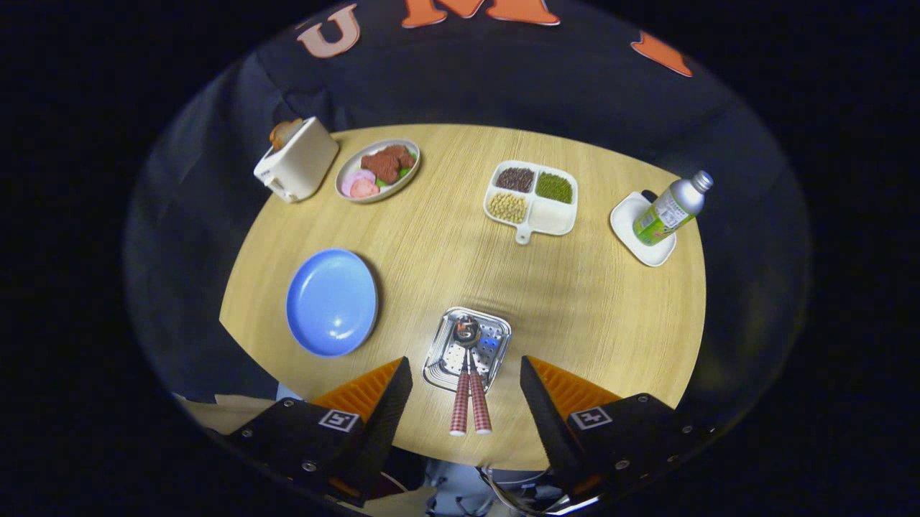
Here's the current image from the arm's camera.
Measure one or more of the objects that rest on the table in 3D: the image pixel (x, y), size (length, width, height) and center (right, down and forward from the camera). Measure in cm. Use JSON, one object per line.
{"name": "white divided dish", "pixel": [543, 215], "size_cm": [16.7, 15.0, 1.7], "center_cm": [11.7, -10.3, 36.4]}

